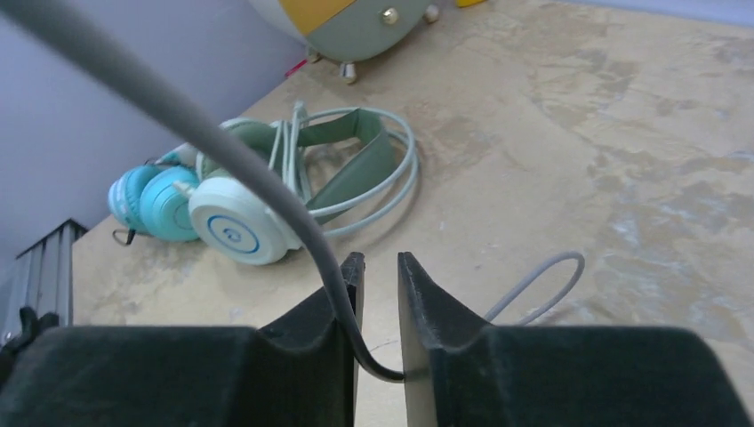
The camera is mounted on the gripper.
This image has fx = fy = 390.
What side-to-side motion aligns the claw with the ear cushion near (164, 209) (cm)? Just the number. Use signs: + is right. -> -23.1
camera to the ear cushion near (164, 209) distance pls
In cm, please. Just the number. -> 40.5
